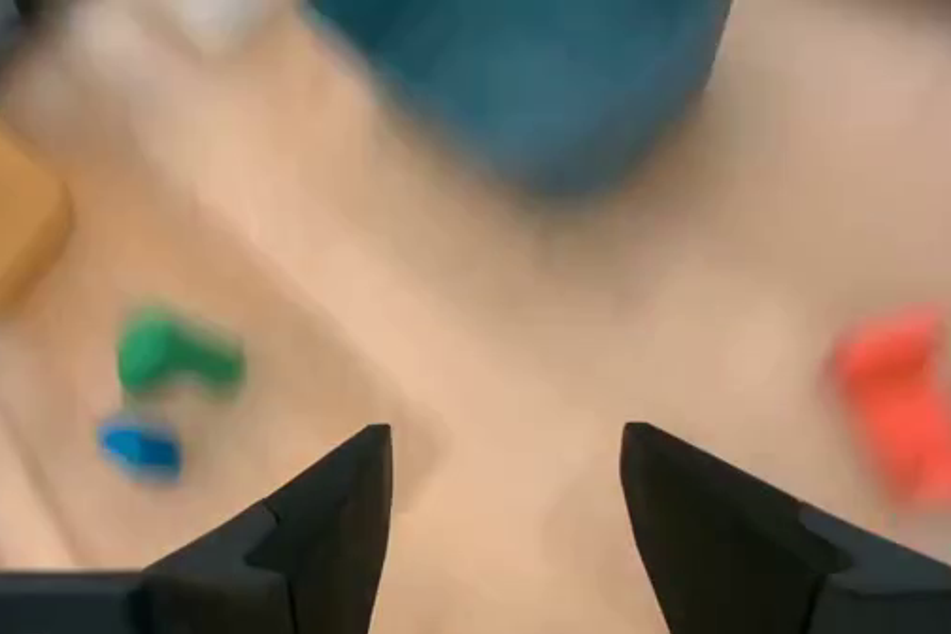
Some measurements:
To be placed on the green block seen at column 168, row 350, does the orange block seen at column 944, row 468 have to go down or up in the frame?
up
Horizontal direction for moving the green block seen at column 168, row 350 to the orange block seen at column 944, row 468? (left/right)
right
When the orange block seen at column 944, row 468 is moved over to the green block seen at column 168, row 350, does it end up farther from the camera or closer to it?
farther
